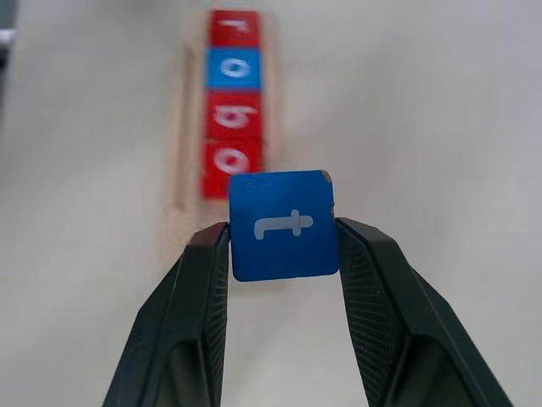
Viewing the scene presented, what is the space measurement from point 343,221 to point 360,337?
3.1 cm

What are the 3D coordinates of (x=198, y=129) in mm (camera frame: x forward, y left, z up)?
(189, 38, 42)

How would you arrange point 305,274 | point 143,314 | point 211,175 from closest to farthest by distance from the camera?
point 143,314 → point 305,274 → point 211,175

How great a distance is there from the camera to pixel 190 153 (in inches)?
7.26

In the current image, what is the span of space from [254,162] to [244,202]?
0.087 metres

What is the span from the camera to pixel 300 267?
9.9cm

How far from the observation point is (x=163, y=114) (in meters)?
0.193

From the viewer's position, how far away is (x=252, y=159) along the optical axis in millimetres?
184

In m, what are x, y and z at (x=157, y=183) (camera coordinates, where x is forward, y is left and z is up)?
(0.178, 0.058, 0.011)

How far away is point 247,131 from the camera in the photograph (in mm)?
190

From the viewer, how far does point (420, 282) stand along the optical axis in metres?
0.067

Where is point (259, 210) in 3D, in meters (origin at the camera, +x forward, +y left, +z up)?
(0.099, 0.002, -0.002)

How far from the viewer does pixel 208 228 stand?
0.092m

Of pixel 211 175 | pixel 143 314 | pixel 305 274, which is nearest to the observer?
pixel 143 314

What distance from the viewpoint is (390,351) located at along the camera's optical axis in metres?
0.062

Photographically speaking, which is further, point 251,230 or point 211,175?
point 211,175

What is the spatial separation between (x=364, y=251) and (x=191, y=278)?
3.8cm

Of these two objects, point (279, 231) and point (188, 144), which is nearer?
point (279, 231)

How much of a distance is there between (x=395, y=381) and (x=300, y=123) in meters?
0.154

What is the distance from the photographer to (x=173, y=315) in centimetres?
6.2

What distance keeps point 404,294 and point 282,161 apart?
5.08 inches

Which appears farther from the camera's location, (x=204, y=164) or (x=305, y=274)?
(x=204, y=164)
